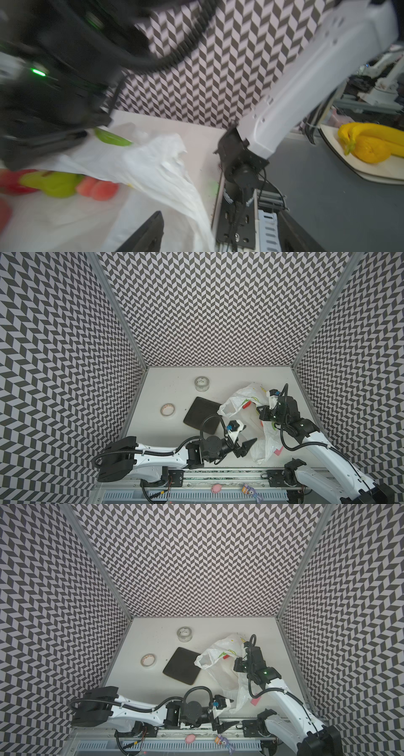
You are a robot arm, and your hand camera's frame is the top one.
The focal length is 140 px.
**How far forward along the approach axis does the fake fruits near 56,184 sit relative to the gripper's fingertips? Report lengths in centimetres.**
14.0 cm

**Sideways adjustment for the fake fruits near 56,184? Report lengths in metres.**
0.296 m to the left

